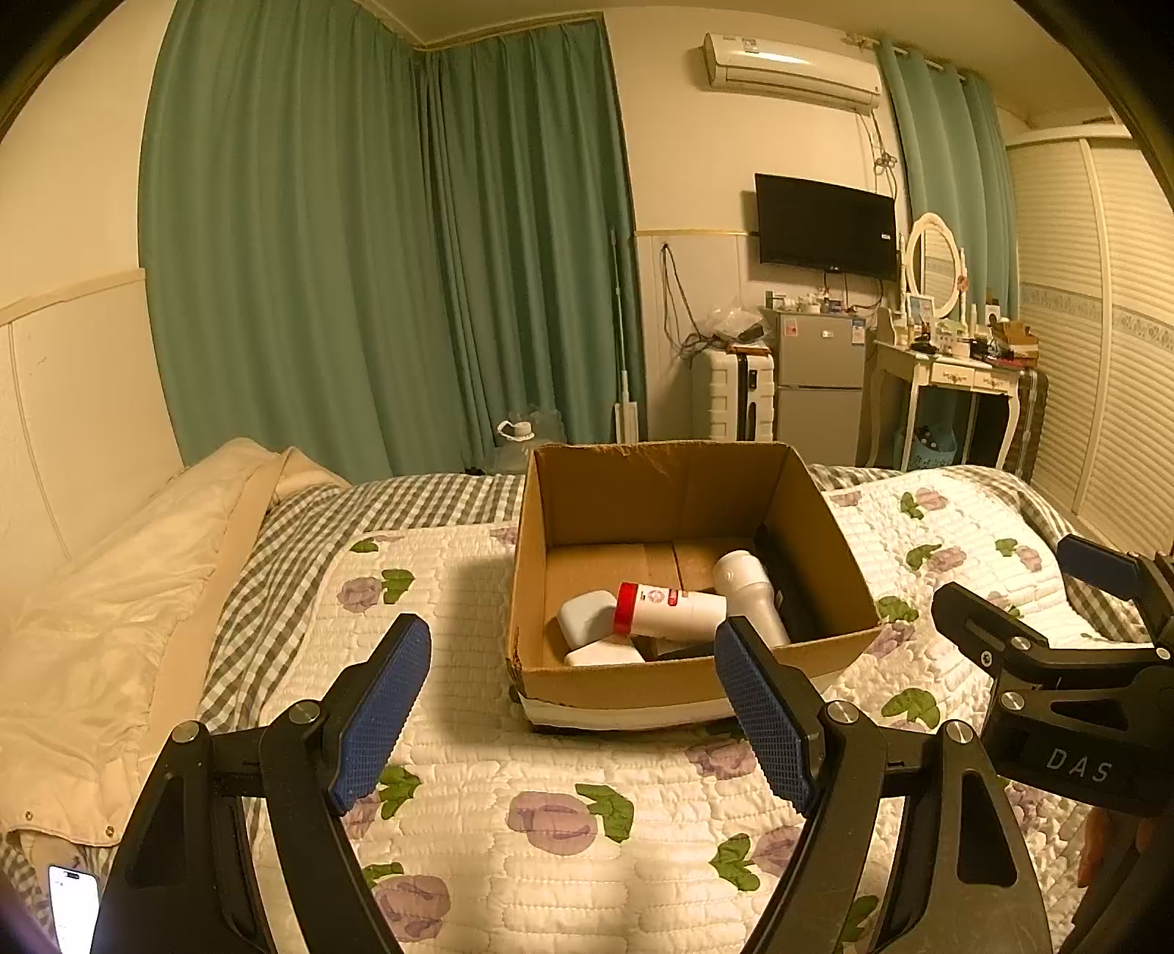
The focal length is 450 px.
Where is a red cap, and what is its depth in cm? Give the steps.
Position in the image: (625, 604)
Edges: (620, 634), (629, 583)
Size in the image = √((629 − 620)² + (634 − 583)²) = 52 px
True size ≈ 3.6 cm
Distance = focal length × true size / size in the image = 450 × 3.6 / 52 = 31.2 cm
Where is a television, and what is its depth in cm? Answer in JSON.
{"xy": [821, 227], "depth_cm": 150.6}
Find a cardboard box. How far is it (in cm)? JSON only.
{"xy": [609, 514], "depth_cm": 38.8}
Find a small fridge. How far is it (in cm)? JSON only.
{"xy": [817, 349], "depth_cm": 148.8}
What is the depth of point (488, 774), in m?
0.230
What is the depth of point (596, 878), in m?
0.167
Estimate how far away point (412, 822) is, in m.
0.198
